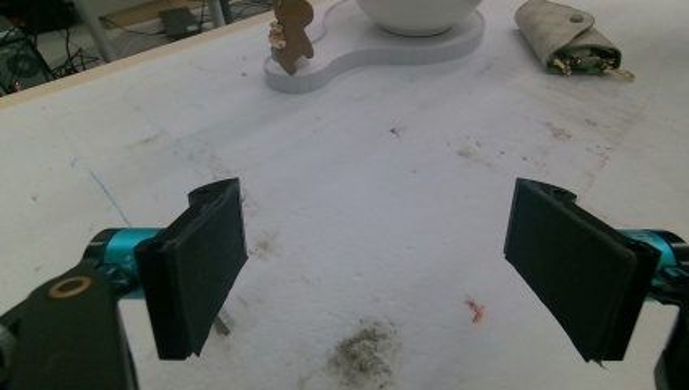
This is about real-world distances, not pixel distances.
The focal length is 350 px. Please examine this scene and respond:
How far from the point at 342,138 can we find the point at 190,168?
0.103 metres

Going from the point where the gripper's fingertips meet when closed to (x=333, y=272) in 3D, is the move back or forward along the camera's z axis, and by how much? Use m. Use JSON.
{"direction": "forward", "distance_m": 0.060}

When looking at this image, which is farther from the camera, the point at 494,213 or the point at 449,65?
the point at 449,65

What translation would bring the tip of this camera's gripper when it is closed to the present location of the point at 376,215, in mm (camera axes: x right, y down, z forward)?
(8, 4, 85)

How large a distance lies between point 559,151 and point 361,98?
5.86 inches

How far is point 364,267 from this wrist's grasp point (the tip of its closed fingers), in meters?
0.068

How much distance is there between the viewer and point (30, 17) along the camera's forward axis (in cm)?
198.3

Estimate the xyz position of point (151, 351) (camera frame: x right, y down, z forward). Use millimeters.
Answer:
(-81, 66, 147)

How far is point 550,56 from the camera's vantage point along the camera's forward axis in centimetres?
30.0

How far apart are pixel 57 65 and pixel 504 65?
2041mm

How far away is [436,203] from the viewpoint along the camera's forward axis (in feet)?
0.668

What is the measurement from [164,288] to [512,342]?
140 mm

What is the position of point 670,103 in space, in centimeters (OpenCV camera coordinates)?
(25.6, -7.2, 27.6)

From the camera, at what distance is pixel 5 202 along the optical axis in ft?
0.693

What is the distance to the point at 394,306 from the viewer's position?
16.0 centimetres

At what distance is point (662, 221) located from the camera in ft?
0.630

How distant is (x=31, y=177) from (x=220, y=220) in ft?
0.725

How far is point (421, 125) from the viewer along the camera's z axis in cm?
25.8

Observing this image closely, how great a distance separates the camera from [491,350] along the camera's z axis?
146 millimetres

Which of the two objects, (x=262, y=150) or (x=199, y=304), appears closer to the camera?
(x=199, y=304)

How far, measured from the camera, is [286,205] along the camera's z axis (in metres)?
0.205

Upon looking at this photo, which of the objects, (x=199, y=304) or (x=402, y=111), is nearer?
(x=199, y=304)

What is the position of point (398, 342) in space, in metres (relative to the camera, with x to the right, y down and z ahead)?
(0.023, 0.062, 0.149)

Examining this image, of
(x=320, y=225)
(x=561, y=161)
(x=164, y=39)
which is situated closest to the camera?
(x=320, y=225)

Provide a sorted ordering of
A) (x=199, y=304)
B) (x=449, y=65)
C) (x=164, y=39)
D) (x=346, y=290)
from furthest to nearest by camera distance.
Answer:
1. (x=164, y=39)
2. (x=449, y=65)
3. (x=346, y=290)
4. (x=199, y=304)

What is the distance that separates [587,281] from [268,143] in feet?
0.685

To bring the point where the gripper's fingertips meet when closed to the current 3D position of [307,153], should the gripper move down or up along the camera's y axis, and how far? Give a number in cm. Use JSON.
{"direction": "up", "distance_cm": 3.5}
